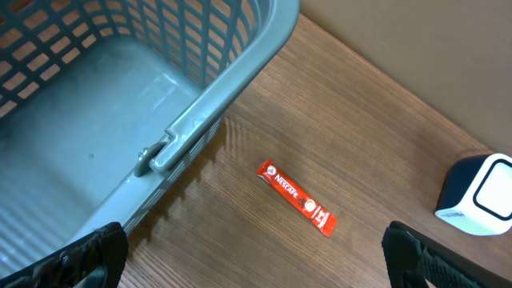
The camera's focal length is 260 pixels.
To be level with the slim red foil snack stick at (324, 220), the gripper must still advance 253 mm.
The basket at (126, 71) lies ahead of the gripper tips, along the gripper axis, by 354 mm.
